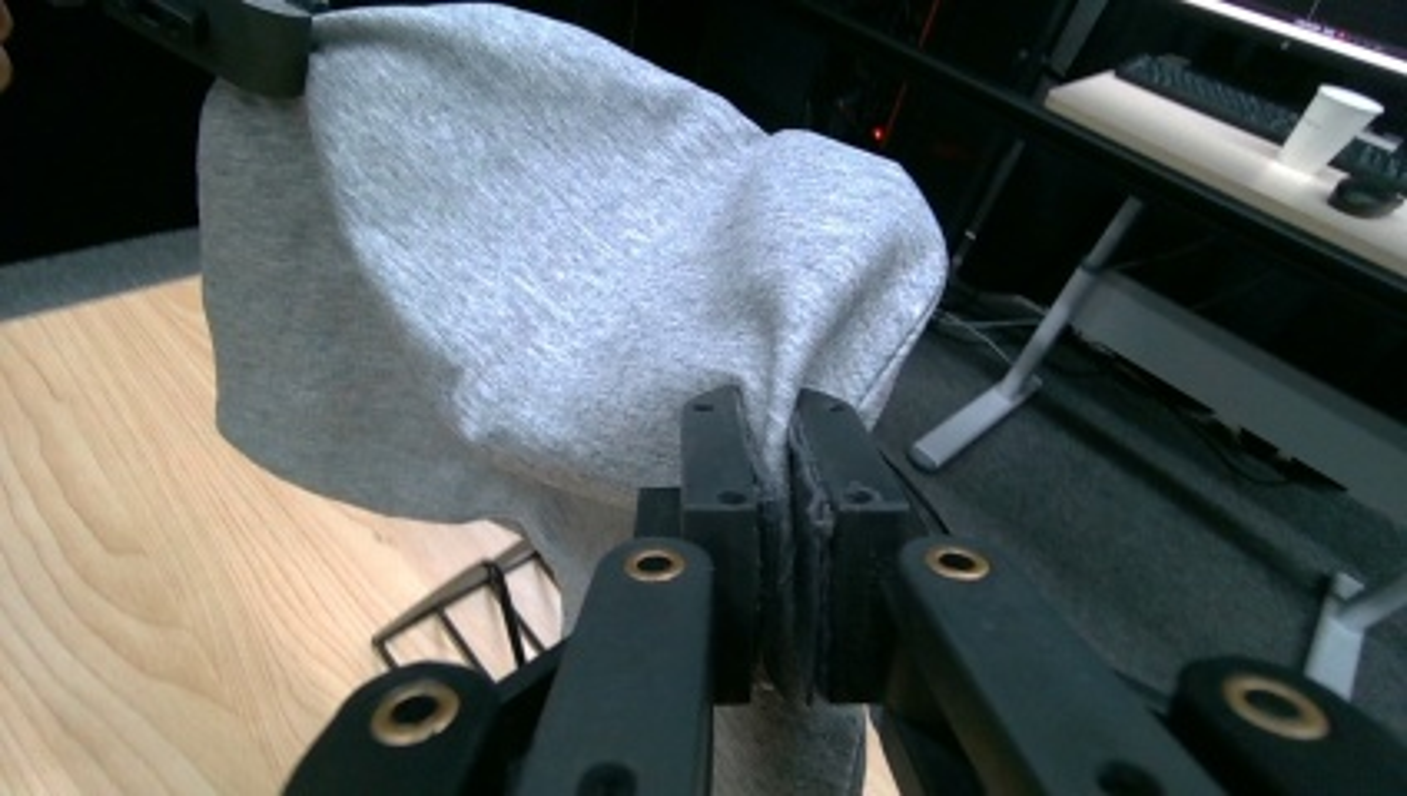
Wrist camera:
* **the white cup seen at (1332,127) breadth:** 6.7 cm.
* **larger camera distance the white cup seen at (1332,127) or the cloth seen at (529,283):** The white cup.
